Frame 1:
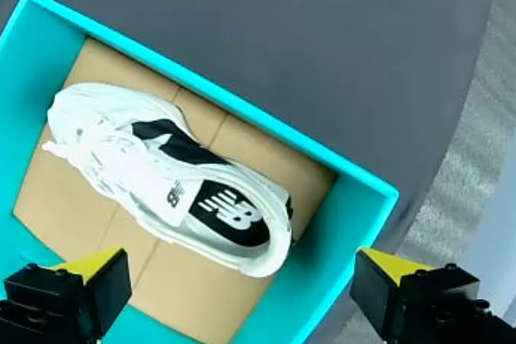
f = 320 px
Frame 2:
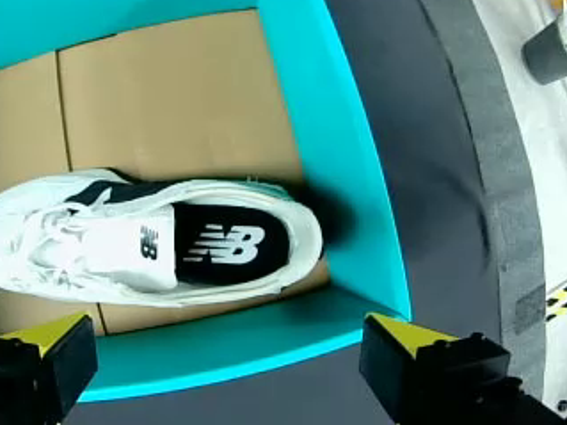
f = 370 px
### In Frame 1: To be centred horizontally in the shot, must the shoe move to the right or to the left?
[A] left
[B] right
B

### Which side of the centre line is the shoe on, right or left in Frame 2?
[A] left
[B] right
A

